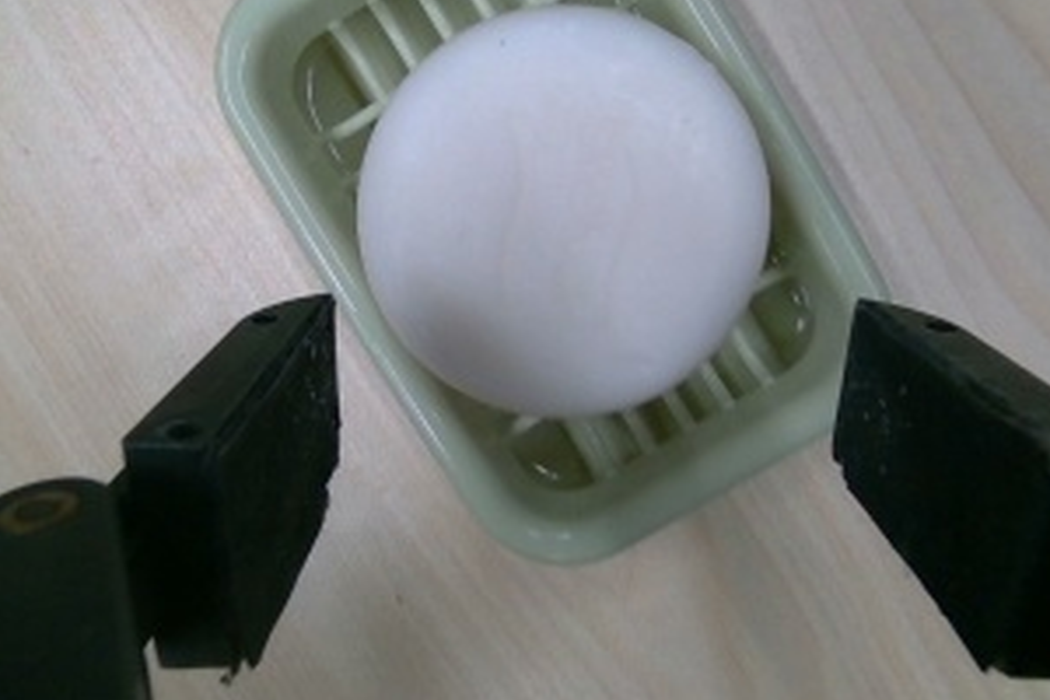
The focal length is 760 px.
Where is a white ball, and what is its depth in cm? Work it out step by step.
Position in the image: (561, 176)
Endpoints: (362, 211), (768, 211)
Apparent span = 768 - 362 = 406 px
True span ≈ 6.2 cm
Distance = focal length · true span / apparent span = 760 · 6.2 / 406 = 11.6 cm
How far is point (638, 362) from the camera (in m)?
0.116
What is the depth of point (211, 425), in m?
0.067
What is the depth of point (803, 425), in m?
0.135
